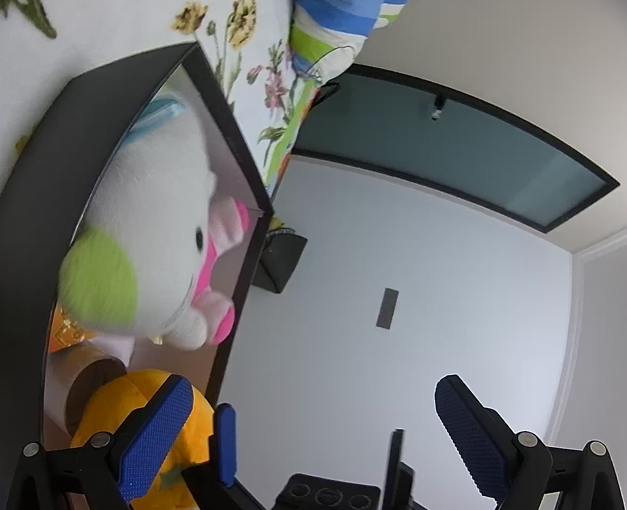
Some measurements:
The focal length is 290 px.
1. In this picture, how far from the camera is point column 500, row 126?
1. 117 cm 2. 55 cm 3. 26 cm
1
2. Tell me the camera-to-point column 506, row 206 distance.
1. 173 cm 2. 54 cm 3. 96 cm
1
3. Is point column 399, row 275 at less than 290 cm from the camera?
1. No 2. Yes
2
